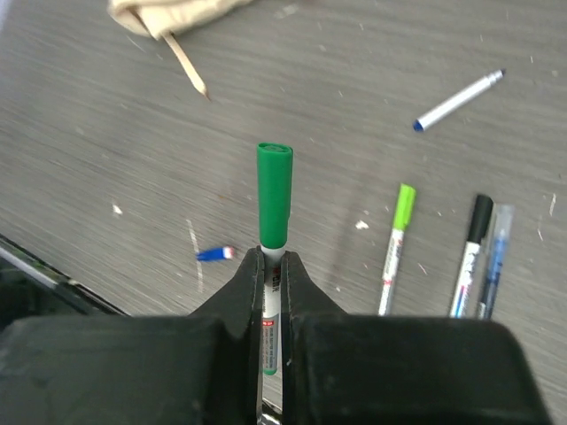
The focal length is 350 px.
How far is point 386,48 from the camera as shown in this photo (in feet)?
1.09

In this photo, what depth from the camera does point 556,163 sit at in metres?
0.28

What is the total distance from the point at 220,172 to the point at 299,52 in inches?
5.88

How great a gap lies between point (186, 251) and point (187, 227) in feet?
0.09

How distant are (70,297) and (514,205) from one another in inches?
18.71

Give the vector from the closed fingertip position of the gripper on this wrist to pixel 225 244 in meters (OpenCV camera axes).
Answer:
(-0.053, 0.012, 0.213)

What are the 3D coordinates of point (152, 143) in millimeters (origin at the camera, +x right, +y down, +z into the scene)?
(-146, -84, 402)

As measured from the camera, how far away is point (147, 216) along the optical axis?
394mm

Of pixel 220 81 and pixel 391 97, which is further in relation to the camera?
pixel 220 81

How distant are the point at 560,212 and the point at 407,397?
330 millimetres

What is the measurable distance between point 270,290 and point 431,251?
0.21 metres

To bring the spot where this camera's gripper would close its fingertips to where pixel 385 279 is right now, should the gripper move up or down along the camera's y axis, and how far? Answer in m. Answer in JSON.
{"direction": "down", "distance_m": 0.037}

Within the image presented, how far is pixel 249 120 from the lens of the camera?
0.37 m

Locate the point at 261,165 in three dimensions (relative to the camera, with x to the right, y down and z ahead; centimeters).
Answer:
(-0.6, -1.7, 11.7)

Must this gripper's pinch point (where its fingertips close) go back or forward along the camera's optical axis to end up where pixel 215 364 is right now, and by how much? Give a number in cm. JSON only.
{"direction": "back", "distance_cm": 10.4}

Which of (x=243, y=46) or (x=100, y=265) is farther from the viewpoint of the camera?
(x=100, y=265)

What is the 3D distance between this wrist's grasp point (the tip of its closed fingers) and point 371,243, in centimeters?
19.1

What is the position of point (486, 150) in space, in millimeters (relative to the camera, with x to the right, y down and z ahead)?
(180, -57, 299)

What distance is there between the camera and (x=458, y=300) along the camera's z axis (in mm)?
285

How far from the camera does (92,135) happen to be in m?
0.43

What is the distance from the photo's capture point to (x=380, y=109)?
12.95 inches

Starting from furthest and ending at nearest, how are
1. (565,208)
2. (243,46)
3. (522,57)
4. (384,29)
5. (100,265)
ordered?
(100,265)
(243,46)
(384,29)
(522,57)
(565,208)

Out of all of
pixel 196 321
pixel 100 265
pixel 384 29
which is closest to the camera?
pixel 196 321

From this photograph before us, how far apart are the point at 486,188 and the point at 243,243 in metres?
0.23

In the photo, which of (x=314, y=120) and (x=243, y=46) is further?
(x=243, y=46)

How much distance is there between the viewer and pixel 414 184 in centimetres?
31.3

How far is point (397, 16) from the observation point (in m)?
0.33
